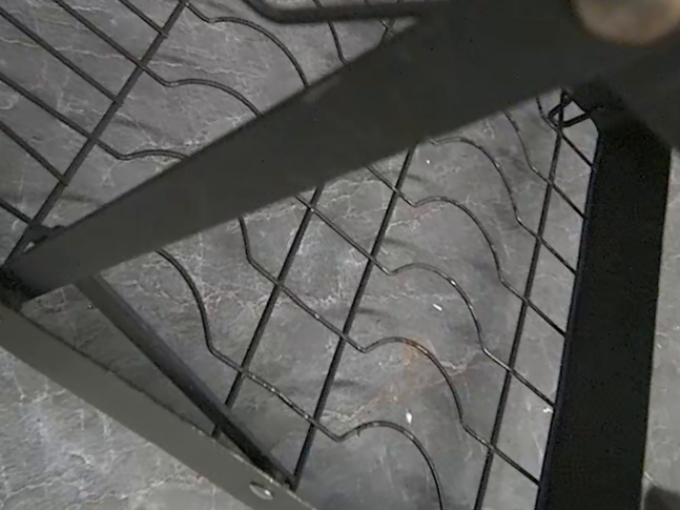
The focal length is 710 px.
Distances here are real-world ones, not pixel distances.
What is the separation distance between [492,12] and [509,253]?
35.2 centimetres

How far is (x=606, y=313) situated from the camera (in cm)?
36.7

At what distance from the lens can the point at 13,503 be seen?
24.3 centimetres

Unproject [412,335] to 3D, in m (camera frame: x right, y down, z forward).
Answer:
(0.034, 0.033, 0.351)

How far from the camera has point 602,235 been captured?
0.394 meters

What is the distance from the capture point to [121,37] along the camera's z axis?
282 mm

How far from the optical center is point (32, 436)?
248 mm

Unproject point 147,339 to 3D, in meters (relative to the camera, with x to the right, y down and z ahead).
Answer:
(-0.073, 0.028, 0.275)

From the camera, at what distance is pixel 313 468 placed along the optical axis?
311mm

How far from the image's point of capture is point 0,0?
0.255 metres

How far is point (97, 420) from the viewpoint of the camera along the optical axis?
10.29 inches

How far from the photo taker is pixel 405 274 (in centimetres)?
35.5

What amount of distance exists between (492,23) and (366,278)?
10.60 inches

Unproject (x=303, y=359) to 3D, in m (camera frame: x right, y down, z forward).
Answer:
(-0.016, 0.039, 0.315)
